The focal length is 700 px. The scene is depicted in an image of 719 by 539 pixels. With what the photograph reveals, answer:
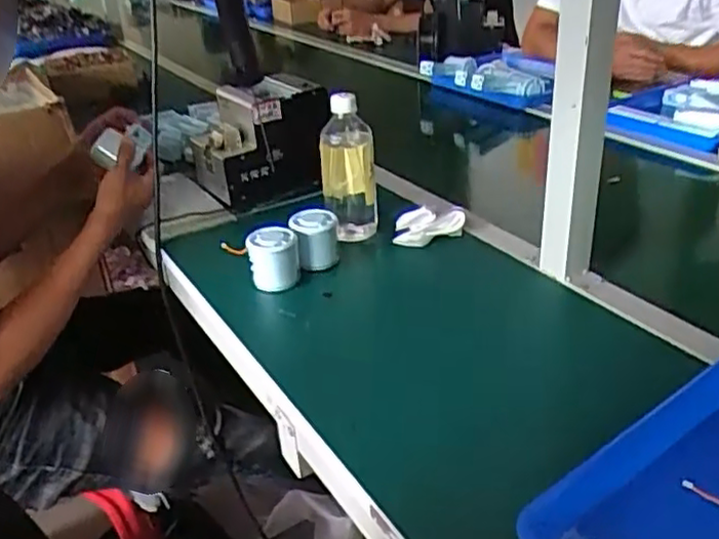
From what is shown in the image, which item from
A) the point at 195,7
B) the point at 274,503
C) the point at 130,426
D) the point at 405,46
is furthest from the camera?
the point at 195,7

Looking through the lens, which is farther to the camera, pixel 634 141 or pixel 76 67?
pixel 76 67

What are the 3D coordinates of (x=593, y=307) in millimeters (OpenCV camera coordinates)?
(246, 40, 732)

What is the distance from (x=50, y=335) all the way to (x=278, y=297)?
386 mm

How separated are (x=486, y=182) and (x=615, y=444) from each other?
0.824 m

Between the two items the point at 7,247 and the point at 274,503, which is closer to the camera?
the point at 7,247

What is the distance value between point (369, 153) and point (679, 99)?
73.9cm

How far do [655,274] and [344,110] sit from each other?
679 mm

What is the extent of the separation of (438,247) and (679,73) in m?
0.931

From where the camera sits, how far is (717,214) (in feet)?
3.689

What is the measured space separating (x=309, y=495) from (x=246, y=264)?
2.398 ft

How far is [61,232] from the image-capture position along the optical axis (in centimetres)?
117.7

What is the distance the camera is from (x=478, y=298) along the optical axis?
0.809 metres

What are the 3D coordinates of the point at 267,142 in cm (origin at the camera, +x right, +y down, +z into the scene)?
(-13.5, -18.5, 101.8)

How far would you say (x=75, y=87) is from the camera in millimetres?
1413

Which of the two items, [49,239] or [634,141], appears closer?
[634,141]

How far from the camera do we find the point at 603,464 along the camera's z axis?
1.718ft

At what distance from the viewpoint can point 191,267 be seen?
855mm

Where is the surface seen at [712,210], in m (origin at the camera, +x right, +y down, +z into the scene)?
(0.569, -0.095, 1.123)

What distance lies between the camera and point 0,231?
1.203 m

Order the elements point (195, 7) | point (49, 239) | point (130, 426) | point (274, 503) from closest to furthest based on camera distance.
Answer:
point (130, 426), point (49, 239), point (274, 503), point (195, 7)

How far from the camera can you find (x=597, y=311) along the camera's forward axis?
0.727m

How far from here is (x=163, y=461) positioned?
99.3 cm
